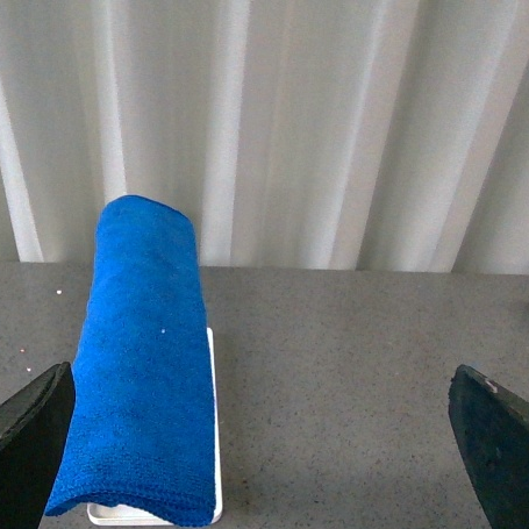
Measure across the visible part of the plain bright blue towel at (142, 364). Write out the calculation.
Actual span ~ 9.9 cm
Edge pixels: (77, 352), (211, 377)
Apparent span = sqrt((211 - 77)**2 + (377 - 352)**2) = 136 px
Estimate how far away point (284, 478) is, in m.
0.402
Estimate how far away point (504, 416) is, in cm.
8.3
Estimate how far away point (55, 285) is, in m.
0.656
